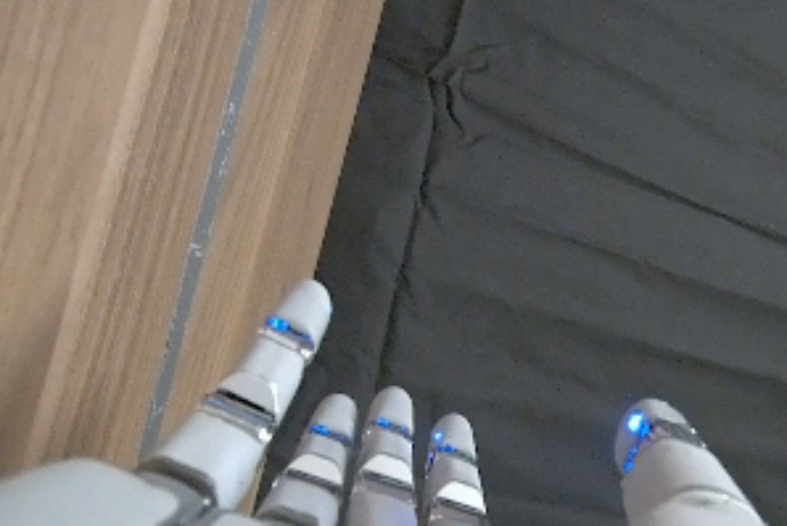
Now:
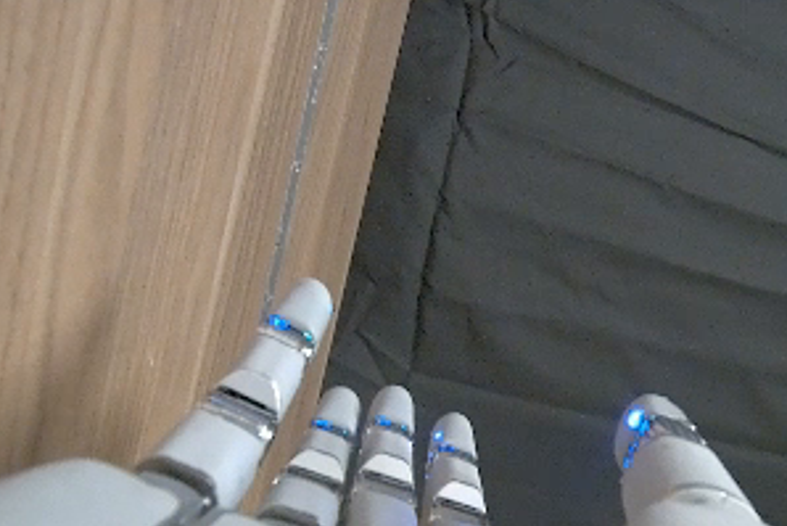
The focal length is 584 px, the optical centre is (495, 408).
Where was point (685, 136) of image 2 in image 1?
[662, 214]
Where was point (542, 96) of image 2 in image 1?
[511, 172]
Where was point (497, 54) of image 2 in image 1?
[463, 129]
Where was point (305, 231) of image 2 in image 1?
[217, 324]
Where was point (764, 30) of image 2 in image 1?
[739, 110]
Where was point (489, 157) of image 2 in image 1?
[455, 234]
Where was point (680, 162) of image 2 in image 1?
[657, 241]
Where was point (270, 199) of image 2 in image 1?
[150, 292]
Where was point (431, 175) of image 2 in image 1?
[391, 254]
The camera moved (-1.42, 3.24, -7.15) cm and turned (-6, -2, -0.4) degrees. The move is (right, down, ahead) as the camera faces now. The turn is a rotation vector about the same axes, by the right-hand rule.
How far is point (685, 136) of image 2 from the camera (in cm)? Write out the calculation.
Match in image 1: (662, 214)
Lens distortion: small, but non-square pixels can throw off triangulation
Depth ≈ 75.6 cm
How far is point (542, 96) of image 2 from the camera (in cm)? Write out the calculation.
Match in image 1: (511, 172)
Lens distortion: small, but non-square pixels can throw off triangulation
Depth ≈ 70.1 cm
